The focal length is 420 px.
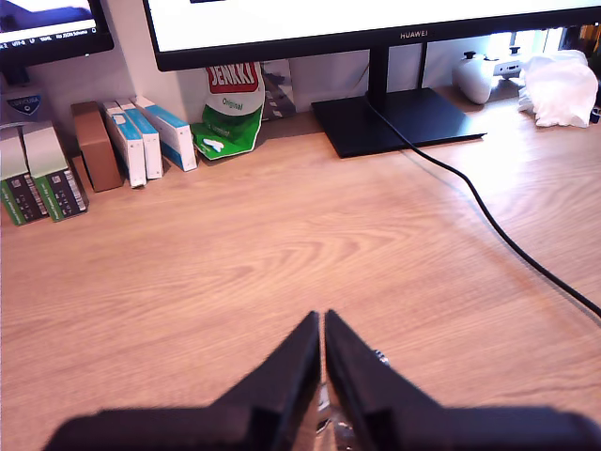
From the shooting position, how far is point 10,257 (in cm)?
37.2

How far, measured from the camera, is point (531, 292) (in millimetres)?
305

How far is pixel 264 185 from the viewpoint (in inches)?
17.95

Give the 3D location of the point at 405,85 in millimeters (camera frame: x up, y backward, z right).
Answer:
(231, -661, 146)

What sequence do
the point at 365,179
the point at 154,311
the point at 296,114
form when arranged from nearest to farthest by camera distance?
the point at 154,311, the point at 365,179, the point at 296,114

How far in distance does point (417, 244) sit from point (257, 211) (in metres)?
0.155

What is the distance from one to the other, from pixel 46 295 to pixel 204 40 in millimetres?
282

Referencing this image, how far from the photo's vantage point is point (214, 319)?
0.300 meters

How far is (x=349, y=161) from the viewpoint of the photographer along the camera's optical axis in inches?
19.37

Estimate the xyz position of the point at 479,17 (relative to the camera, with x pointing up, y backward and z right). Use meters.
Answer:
(0.240, -0.473, 0.186)

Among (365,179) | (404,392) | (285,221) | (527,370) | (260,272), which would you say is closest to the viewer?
(404,392)

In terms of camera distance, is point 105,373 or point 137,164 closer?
point 105,373

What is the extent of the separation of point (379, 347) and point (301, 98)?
0.448m

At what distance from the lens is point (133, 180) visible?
1.509ft

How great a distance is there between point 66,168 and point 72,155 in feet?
0.575

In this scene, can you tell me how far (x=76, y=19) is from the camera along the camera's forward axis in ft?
1.448

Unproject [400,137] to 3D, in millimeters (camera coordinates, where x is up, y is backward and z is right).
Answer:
(117, -515, 108)

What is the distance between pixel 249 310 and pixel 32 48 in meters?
0.356

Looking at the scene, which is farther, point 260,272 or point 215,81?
point 215,81

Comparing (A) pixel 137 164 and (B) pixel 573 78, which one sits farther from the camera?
(B) pixel 573 78

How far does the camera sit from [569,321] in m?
0.281

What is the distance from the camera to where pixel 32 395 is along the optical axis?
25.7 cm

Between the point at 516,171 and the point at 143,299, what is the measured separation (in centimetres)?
38.2
